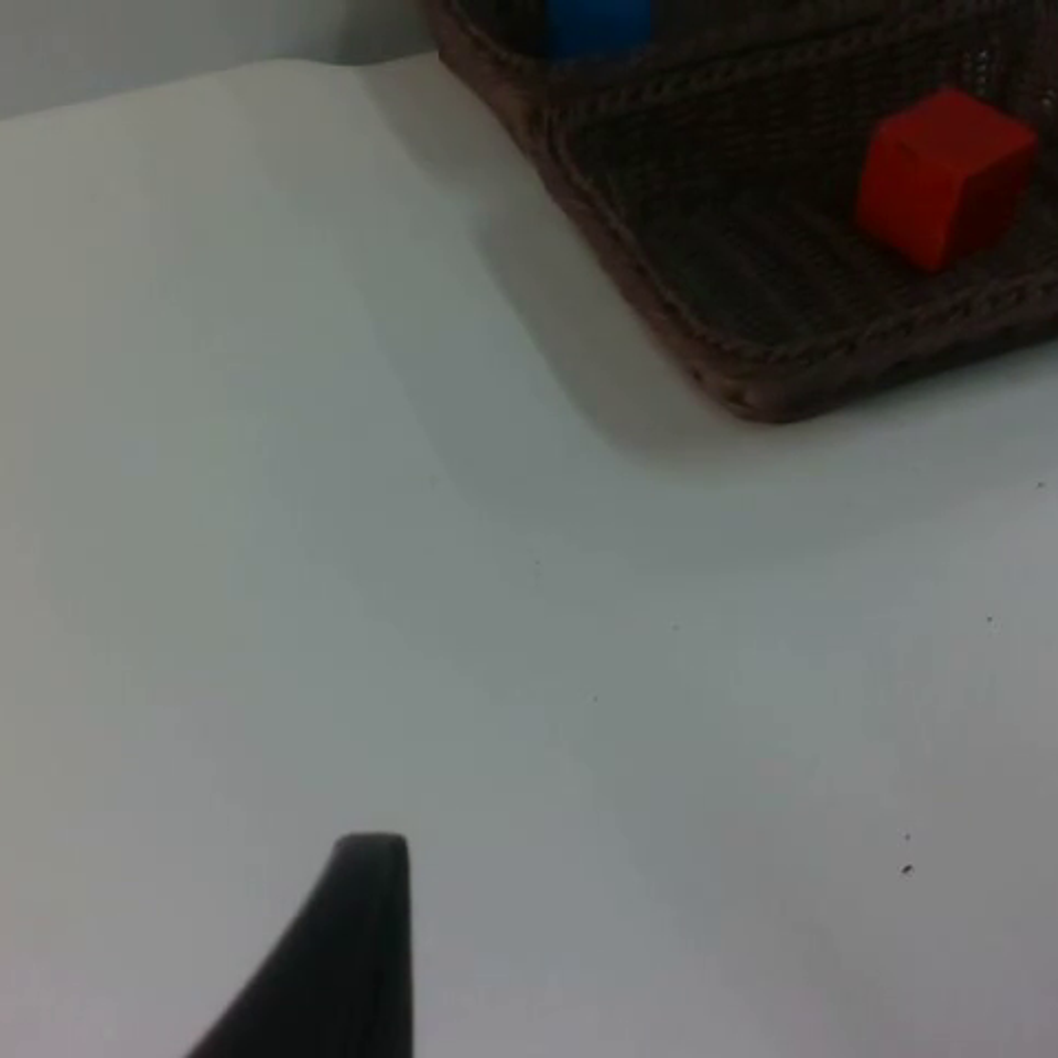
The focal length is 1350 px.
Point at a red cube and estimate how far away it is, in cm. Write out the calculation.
Pixel: (940, 177)
Edges: (869, 144), (1013, 216)
Size in pixels = sqrt((1013 - 869)**2 + (216 - 144)**2) = 161 px
Real size ~ 7.0 cm
Distance = focal length * real size / size in pixels = 1350 * 7.0 / 161 = 58.7 cm
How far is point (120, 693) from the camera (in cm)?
48.0
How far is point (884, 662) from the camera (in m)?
0.47
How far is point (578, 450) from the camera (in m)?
0.55
